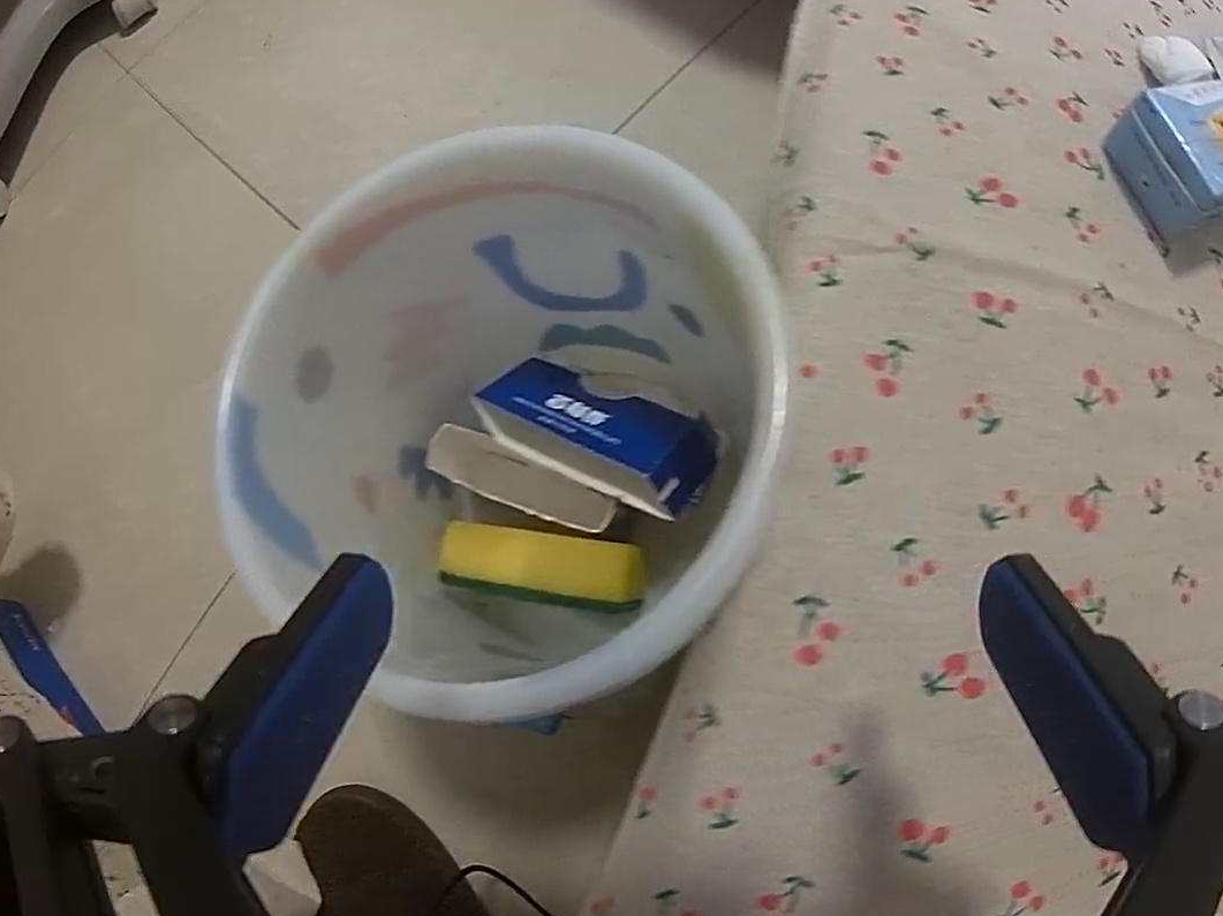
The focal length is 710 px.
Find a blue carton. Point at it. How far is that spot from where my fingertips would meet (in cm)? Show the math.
Where the fingertips would meet: at (683, 550), depth ≈ 13.1 cm
Blue carton: at (587, 426), depth ≈ 29.8 cm
Ahead = object depth - fingertip depth = 29.8 - 13.1 = 16.7 cm
Right of the fingertips ≈ -4.1 cm
Down from the fingertips ≈ -0.9 cm
Total distance = √(ahead² + right² + down²) = √(16.7² + (-4.1)² + (-0.9)²) = 17.2 cm
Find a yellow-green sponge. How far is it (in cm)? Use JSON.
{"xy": [484, 557], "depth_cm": 29.1}
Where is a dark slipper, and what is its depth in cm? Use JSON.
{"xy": [382, 869], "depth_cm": 32.8}
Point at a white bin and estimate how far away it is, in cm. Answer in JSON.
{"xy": [491, 250], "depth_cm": 27.7}
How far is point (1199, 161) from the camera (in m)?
0.192
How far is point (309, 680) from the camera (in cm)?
7.4
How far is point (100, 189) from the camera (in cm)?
55.1
